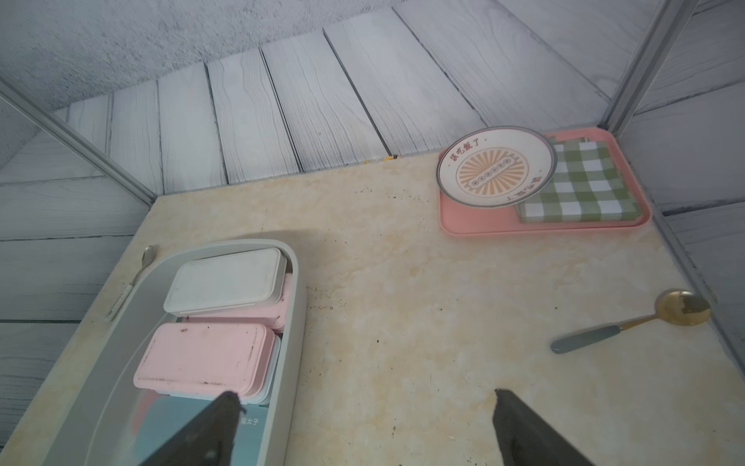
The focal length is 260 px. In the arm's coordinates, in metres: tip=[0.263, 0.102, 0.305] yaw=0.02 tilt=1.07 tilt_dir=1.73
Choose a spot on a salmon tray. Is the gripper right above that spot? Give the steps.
Salmon tray: pixel (483, 222)
Where the gripper would land: (425, 422)
Error right in the image ≈ 0.129 m
Error up in the image ≈ 0.268 m
Image right, in the arm's axes = (cos(yaw), sin(yaw)) = (cos(0.02), sin(0.02)) = (1.000, 0.020)
Image up, in the arm's axes = (-sin(yaw), cos(yaw)) = (-0.020, 1.000)
Move = error right * image right + error up * image up = 0.129 * (1.000, 0.020) + 0.268 * (-0.020, 1.000) = (0.124, 0.271) m
Target = tip + move = (0.263, 0.102) + (0.124, 0.271) = (0.387, 0.373) m
Distance to move = sqrt(0.124^2 + 0.271^2) = 0.298 m
Lined up (within 0.02 m)? 0.298 >= 0.02, so no
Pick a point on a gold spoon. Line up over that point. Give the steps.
Gold spoon: pixel (629, 323)
Where the gripper would land: (425, 422)
Error right in the image ≈ 0.265 m
Error up in the image ≈ 0.099 m
Image right, in the arm's axes = (cos(yaw), sin(yaw)) = (cos(0.02), sin(0.02)) = (1.000, 0.020)
Image up, in the arm's axes = (-sin(yaw), cos(yaw)) = (-0.020, 1.000)
Move = error right * image right + error up * image up = 0.265 * (1.000, 0.020) + 0.099 * (-0.020, 1.000) = (0.263, 0.104) m
Target = tip + move = (0.263, 0.102) + (0.263, 0.104) = (0.526, 0.206) m
Distance to move = sqrt(0.263^2 + 0.104^2) = 0.283 m
Lined up before moving (within 0.02 m)? 0.283 >= 0.02, so no
